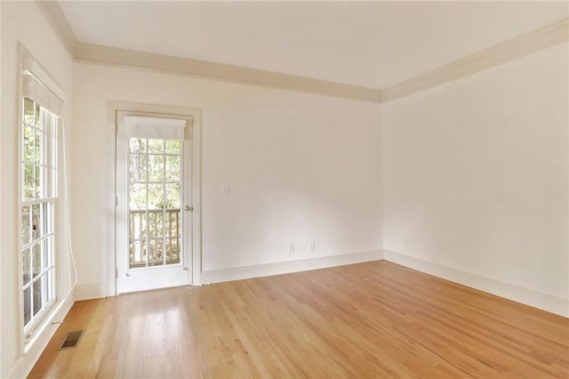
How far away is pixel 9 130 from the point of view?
1.85m

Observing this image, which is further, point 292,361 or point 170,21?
point 170,21

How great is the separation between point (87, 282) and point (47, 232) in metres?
0.89

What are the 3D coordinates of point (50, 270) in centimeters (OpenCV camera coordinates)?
(-219, 75, 276)

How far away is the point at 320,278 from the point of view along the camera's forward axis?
13.3 feet

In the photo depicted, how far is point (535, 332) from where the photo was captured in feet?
8.45

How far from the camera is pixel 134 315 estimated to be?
116 inches

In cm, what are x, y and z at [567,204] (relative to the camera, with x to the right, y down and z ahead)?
(275, 14, 287)

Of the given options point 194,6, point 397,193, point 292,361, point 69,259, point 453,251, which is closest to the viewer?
point 292,361

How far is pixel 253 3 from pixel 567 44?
3.01 metres

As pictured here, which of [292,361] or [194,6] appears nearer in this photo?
[292,361]

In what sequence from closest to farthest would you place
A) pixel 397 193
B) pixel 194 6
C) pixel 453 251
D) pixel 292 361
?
1. pixel 292 361
2. pixel 194 6
3. pixel 453 251
4. pixel 397 193

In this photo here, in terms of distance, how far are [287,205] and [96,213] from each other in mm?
2392

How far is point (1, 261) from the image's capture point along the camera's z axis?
5.70ft

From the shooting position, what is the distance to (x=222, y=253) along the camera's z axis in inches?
154

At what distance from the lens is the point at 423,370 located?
207 cm

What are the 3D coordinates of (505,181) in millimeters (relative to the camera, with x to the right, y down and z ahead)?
(2501, -86, 3344)

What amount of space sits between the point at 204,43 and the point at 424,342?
3634mm

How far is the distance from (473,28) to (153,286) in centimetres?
455

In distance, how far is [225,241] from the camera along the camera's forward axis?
3.94 m

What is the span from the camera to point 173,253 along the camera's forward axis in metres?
3.75

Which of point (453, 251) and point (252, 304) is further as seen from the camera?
point (453, 251)

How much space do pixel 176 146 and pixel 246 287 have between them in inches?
78.2
